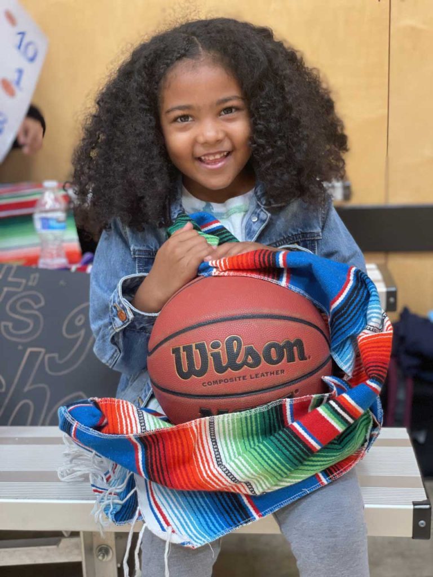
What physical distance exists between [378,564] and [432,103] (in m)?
1.72

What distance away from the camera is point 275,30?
2762mm

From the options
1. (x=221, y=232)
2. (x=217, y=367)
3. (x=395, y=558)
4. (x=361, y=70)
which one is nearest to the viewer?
(x=217, y=367)

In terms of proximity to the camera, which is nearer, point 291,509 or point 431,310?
point 291,509

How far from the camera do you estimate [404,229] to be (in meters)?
2.91

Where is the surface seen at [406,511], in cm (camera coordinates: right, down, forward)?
(38, 45, 145)

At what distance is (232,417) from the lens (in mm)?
1293

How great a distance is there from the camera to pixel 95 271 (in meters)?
1.70

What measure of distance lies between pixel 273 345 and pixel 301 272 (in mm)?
204

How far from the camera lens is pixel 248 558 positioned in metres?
2.11

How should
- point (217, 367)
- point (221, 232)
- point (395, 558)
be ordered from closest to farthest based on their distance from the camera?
point (217, 367)
point (221, 232)
point (395, 558)

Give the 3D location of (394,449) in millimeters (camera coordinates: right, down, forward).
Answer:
(421, 380, 1697)

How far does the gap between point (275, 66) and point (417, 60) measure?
4.52 ft

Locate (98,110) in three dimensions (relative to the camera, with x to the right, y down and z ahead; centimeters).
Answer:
(-29, -43, 174)

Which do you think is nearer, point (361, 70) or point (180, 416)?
point (180, 416)

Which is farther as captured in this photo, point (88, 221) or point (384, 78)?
point (384, 78)

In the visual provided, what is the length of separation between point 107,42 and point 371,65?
104 centimetres

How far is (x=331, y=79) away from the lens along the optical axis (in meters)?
2.80

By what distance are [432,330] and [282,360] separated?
4.61 feet

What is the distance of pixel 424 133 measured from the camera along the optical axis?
2.83 m

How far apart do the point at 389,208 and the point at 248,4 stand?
0.97m

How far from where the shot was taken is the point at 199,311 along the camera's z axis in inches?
52.5

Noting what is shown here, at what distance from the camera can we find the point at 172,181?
1696 mm
